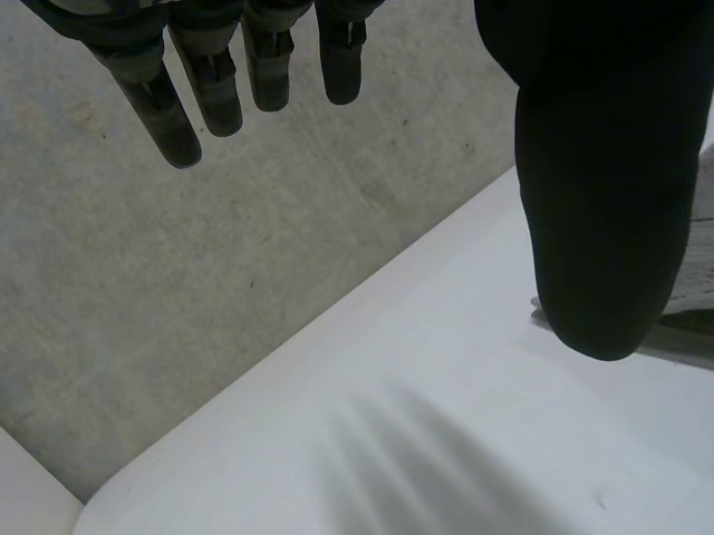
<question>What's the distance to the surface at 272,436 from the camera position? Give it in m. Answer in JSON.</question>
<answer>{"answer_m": 0.457}</answer>
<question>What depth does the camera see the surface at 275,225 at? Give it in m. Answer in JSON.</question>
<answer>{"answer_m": 0.649}</answer>
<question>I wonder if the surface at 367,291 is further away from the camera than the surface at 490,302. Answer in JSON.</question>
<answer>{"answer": true}</answer>
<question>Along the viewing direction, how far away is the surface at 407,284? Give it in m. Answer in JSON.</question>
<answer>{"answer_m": 0.596}</answer>
